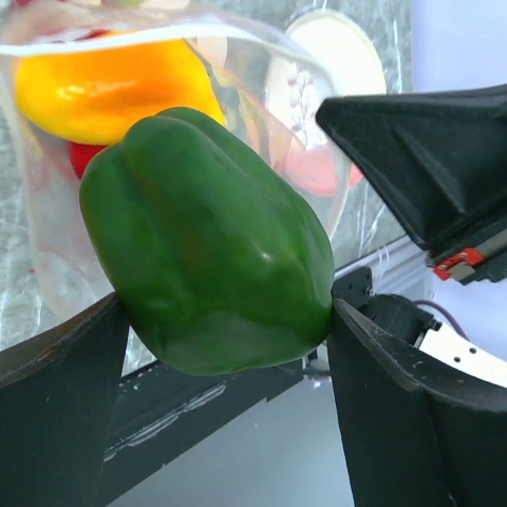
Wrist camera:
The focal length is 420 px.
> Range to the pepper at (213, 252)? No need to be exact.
Approximately 12 centimeters.
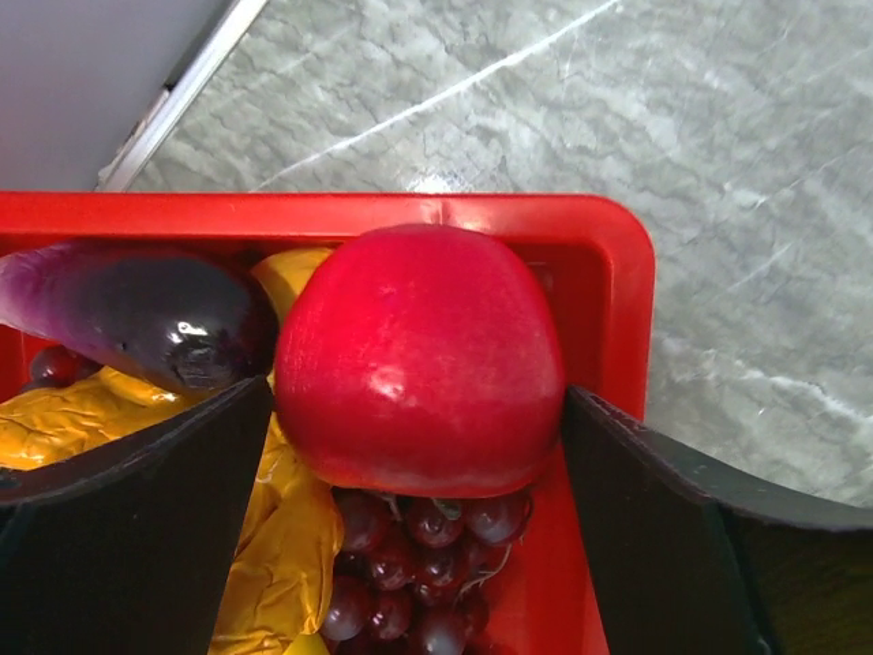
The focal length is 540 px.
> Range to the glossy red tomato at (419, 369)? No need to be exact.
Approximately 12 centimeters.
